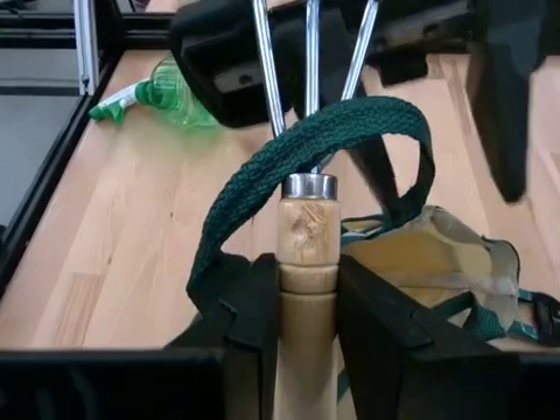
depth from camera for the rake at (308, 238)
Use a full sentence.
Looking through the camera, the rake at (308, 238) is about 96 millimeters away.

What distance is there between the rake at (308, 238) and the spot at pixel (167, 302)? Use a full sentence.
The straight-line distance between the rake at (308, 238) and the spot at pixel (167, 302) is 281 millimeters.

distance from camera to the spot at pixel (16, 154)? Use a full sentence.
The estimated depth of the spot at pixel (16, 154) from the camera is 1568 millimeters.

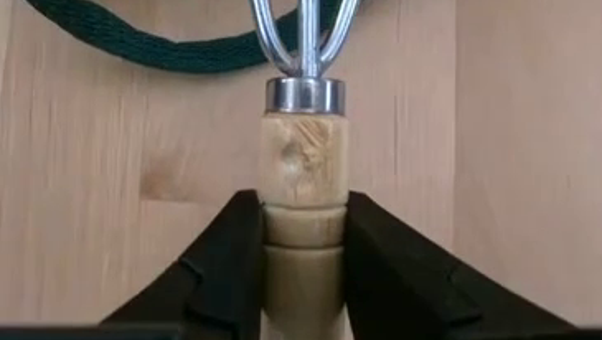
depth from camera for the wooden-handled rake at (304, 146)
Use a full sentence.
Looking through the camera, the wooden-handled rake at (304, 146) is about 98 millimeters away.

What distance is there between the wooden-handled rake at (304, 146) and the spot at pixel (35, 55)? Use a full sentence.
The straight-line distance between the wooden-handled rake at (304, 146) and the spot at pixel (35, 55) is 106 millimeters.

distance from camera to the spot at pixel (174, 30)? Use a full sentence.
The estimated depth of the spot at pixel (174, 30) from the camera is 160 millimeters.

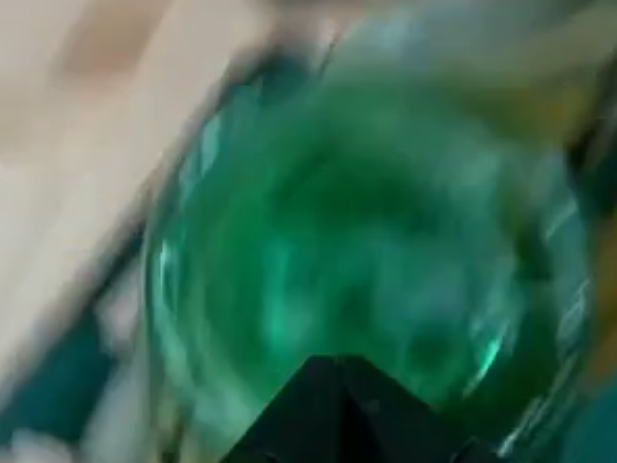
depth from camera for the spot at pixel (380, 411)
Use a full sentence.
Looking through the camera, the spot at pixel (380, 411) is about 82 millimeters away.

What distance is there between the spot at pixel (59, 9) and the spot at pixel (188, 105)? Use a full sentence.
The straight-line distance between the spot at pixel (59, 9) and the spot at pixel (188, 105) is 115 millimeters.

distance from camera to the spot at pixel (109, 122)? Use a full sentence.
The estimated depth of the spot at pixel (109, 122) from the camera is 360 millimeters.

